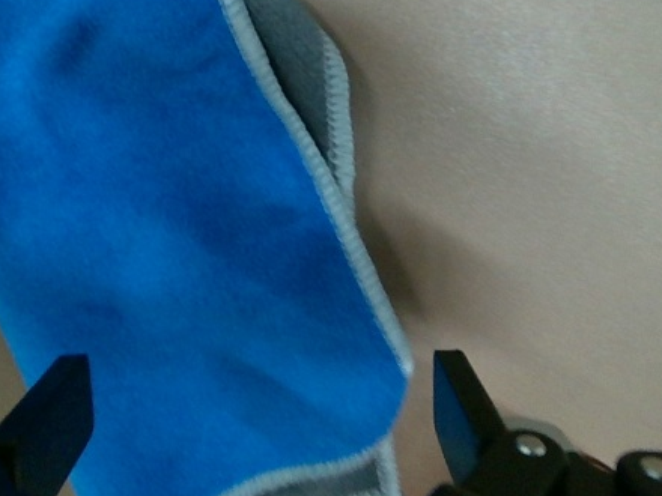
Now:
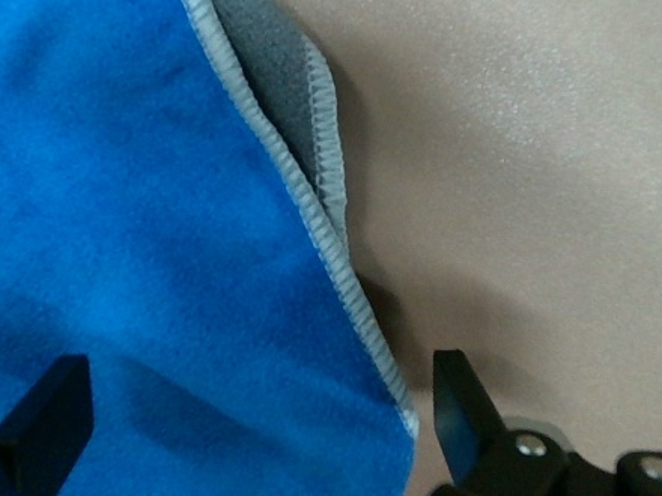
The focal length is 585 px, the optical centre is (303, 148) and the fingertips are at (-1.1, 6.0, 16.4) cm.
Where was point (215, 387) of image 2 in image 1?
[239, 329]
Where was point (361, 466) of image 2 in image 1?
[361, 397]
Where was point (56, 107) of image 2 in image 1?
[100, 87]
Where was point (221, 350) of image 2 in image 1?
[244, 299]
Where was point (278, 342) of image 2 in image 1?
[293, 292]
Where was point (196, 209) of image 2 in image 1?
[223, 178]
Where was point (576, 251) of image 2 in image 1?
[546, 216]
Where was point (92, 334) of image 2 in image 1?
[132, 284]
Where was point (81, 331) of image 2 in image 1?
[123, 281]
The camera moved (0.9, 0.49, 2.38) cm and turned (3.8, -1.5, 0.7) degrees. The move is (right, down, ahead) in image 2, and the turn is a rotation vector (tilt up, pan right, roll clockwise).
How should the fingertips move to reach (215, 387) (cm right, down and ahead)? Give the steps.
In image 1: (239, 329)
Lens distortion: small
With the camera's turn undone = (239, 329) rotated by (-3.8, 1.5, -0.7) degrees = (256, 373)
Disparity in x = 256 - 215 = 41 px
Pixels from centre = 256 - 303 = -47 px
Depth = (focal length * move right - pixels from centre * move ahead) / disparity = (585 * 0.9 - (-47) * 2.38) / 41 = (526.5 - (-111.86)) / 41 = 638.36 / 41 = 15.6 cm
Right of the camera = (x - centre x) * depth / focal length = (215 - 303) * 15.6 / 585 = -2.3 cm
Down from the camera = (y - centre y) * depth / focal length = (387 - 148) * 15.6 / 585 = 6.4 cm
Offset = (right, down, depth) - fingertips = (-2.3, 6.4, 15.6) - (-1.1, 6.0, 16.4) = (-1.2, 0.4, -0.8) cm
Between the fingers? yes
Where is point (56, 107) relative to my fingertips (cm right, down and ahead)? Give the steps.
In image 1: (100, 87)
Lens distortion: small
With the camera's turn undone = (100, 87) rotated by (-3.8, 1.5, -0.7) degrees = (117, 129)
Disparity in x = 117 - 56 = 61 px
Pixels from centre = 117 - 303 = -186 px
Depth = (focal length * move right - pixels from centre * move ahead) / disparity = (585 * 0.9 - (-186) * 2.38) / 61 = (526.5 - (-442.68)) / 61 = 969.18 / 61 = 15.9 cm
Right of the camera = (x - centre x) * depth / focal length = (56 - 303) * 15.9 / 585 = -6.7 cm
Down from the camera = (y - centre y) * depth / focal length = (107 - 148) * 15.9 / 585 = -1.1 cm
Offset = (right, down, depth) - fingertips = (-6.7, -1.1, 15.9) - (-1.1, 6.0, 16.4) = (-5.6, -7.1, -0.5) cm
Between the fingers? no
